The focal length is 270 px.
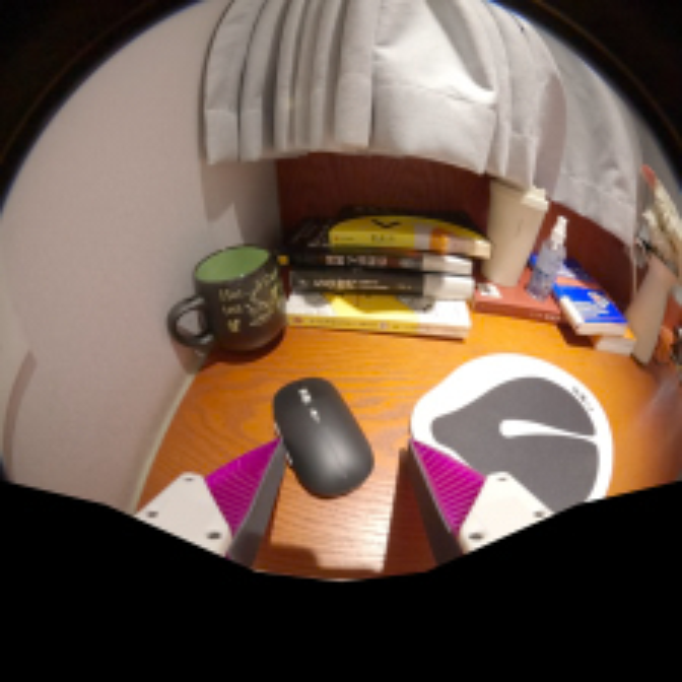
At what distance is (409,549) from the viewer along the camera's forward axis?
0.139 meters

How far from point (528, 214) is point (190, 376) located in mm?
456

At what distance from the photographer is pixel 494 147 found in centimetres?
17.4

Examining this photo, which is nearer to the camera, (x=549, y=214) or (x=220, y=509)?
(x=220, y=509)

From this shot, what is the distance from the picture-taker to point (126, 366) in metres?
0.163

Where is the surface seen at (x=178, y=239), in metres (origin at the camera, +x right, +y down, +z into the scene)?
(-0.159, -0.098, 0.209)

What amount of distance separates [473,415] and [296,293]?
0.245 meters

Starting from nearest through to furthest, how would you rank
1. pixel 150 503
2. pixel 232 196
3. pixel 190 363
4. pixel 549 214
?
pixel 150 503, pixel 190 363, pixel 232 196, pixel 549 214

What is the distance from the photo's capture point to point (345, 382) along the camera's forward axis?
0.836 feet

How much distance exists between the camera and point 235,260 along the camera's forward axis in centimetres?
26.2

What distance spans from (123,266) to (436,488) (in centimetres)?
25.1

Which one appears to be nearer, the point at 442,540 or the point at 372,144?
the point at 442,540

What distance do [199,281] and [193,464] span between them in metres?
0.163

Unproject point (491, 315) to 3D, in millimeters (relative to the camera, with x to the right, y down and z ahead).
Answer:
(210, -35, 330)

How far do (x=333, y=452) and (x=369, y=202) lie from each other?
39.6cm

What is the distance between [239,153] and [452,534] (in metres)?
0.369

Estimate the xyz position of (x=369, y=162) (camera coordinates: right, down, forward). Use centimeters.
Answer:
(4.6, -28.8, 36.2)

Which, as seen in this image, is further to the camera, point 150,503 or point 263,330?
point 263,330

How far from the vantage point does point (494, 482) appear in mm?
89

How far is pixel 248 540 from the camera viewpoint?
74 millimetres

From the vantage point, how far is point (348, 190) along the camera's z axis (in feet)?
1.317

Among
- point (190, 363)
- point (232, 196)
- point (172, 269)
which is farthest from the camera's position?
point (232, 196)

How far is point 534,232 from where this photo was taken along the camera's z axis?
0.272m
